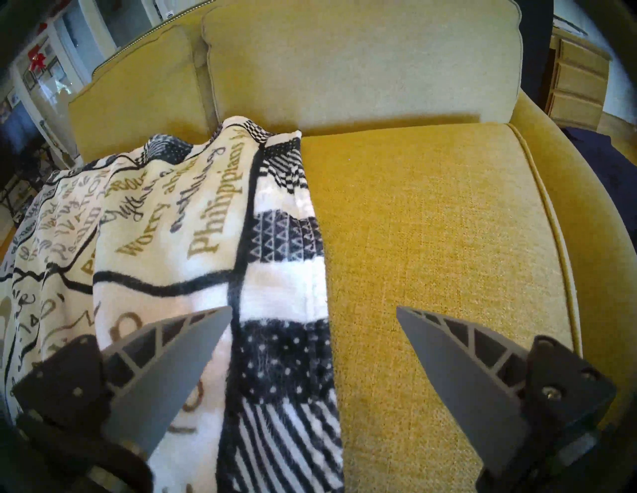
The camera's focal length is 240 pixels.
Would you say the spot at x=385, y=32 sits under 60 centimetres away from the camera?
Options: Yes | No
Yes
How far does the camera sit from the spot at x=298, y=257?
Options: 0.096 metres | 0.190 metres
0.190 metres
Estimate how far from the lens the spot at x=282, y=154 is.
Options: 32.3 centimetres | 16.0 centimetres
32.3 centimetres
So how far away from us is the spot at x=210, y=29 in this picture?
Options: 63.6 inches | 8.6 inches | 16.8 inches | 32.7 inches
16.8 inches
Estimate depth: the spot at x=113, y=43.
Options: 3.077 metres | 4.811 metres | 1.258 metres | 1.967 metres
1.258 metres
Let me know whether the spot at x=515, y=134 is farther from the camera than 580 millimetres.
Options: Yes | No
No
